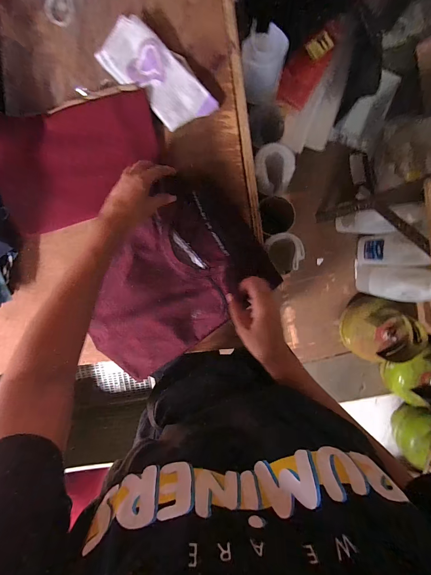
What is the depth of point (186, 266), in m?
0.48
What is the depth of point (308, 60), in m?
0.81
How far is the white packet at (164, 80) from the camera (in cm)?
47.3
